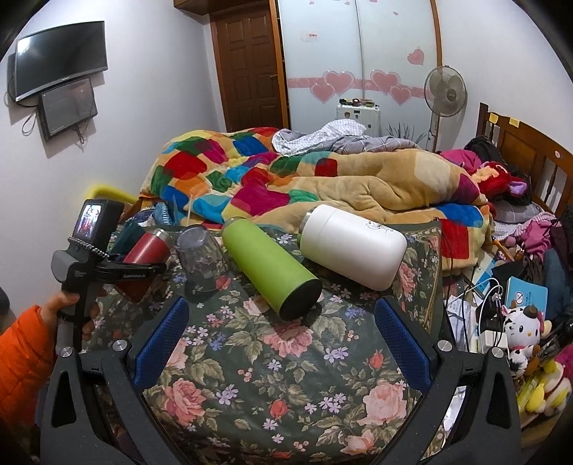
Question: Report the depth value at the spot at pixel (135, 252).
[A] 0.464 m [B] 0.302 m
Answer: [B] 0.302 m

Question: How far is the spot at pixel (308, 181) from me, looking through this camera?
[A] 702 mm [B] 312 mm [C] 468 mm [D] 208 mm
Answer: [A] 702 mm

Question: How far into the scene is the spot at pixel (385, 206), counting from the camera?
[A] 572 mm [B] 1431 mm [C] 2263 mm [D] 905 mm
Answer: [A] 572 mm

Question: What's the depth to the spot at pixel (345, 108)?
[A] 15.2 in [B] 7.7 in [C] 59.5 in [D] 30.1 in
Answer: [C] 59.5 in

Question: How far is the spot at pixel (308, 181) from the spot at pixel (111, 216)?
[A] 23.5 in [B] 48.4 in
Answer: [A] 23.5 in

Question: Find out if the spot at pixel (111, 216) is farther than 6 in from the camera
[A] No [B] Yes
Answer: [B] Yes

